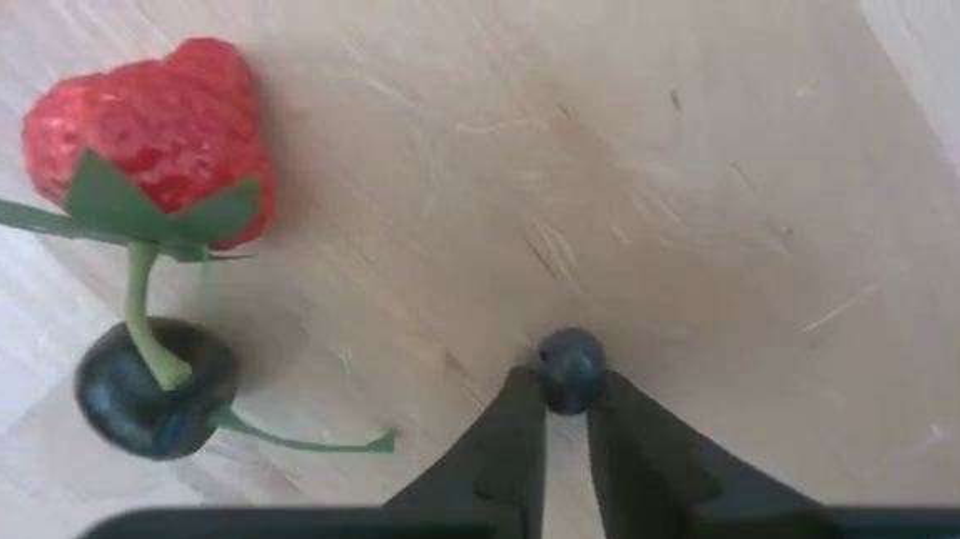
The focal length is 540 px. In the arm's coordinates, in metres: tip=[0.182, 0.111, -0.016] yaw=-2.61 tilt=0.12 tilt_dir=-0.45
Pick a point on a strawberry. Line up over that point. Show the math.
Strawberry: at (151, 134)
Going straight down, the gripper lands at: (576, 390)
Error right in the image ~ -0.062 m
Error up in the image ~ 0.049 m
Image right, in the arm's axes = (cos(yaw), sin(yaw)) = (cos(-2.61), sin(-2.61)) = (-0.862, -0.507)
Image up, in the arm's axes = (-sin(yaw), cos(yaw)) = (0.507, -0.862)
Move = error right * image right + error up * image up = -0.062 * (-0.862, -0.507) + 0.049 * (0.507, -0.862) = (0.078, -0.011) m
Target = tip + move = (0.182, 0.111) + (0.078, -0.011) = (0.260, 0.100) m
Distance to move = sqrt(0.078**2 + (-0.011)**2) = 0.079 m
Lined up to begin with (within 0.02 m)? 0.079 >= 0.02, so no
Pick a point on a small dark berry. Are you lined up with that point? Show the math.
Small dark berry: at (571, 366)
Going straight down, the gripper lands at: (576, 390)
Error right in the image ~ -0.001 m
Error up in the image ~ 0.008 m
Image right, in the arm's axes = (cos(yaw), sin(yaw)) = (cos(-2.61), sin(-2.61)) = (-0.862, -0.507)
Image up, in the arm's axes = (-sin(yaw), cos(yaw)) = (0.507, -0.862)
Move = error right * image right + error up * image up = -0.001 * (-0.862, -0.507) + 0.008 * (0.507, -0.862) = (0.005, -0.006) m
Target = tip + move = (0.182, 0.111) + (0.005, -0.006) = (0.187, 0.105) m
Distance to move = sqrt(0.005**2 + (-0.006)**2) = 0.008 m
Lined up (within 0.02 m)? 0.008 < 0.02, so yes
